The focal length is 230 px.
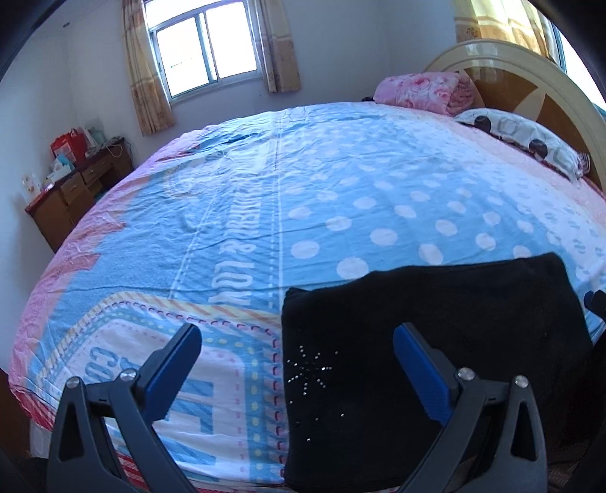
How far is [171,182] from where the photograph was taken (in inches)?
20.05

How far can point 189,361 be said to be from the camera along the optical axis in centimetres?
8.9

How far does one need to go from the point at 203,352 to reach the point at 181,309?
0.192 feet

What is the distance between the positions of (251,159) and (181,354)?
51.0cm

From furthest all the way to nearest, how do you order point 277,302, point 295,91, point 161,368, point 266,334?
1. point 295,91
2. point 277,302
3. point 266,334
4. point 161,368

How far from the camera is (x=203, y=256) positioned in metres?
0.270

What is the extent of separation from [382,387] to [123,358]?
0.750 feet

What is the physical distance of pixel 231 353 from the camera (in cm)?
17.5

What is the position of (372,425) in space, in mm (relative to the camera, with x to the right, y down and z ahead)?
(45, 97, 105)

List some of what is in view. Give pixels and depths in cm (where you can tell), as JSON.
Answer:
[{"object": "rolled pink blanket", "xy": [424, 91], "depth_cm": 83.5}, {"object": "headboard", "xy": [530, 65]}, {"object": "window", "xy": [205, 49]}, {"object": "dotted pillow", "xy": [530, 140]}, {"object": "wooden desk", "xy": [76, 190]}, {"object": "black pants", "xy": [436, 334], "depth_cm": 13.6}]

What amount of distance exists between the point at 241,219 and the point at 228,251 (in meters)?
0.068

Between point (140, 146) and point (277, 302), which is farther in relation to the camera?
point (140, 146)

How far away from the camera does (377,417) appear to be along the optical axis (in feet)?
0.355

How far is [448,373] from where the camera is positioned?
0.062m

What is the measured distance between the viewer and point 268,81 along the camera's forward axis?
158.8 cm

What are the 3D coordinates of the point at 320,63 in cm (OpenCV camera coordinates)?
(23.4, -186.2, 162.5)

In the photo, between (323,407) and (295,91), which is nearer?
(323,407)

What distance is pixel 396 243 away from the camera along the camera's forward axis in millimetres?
235
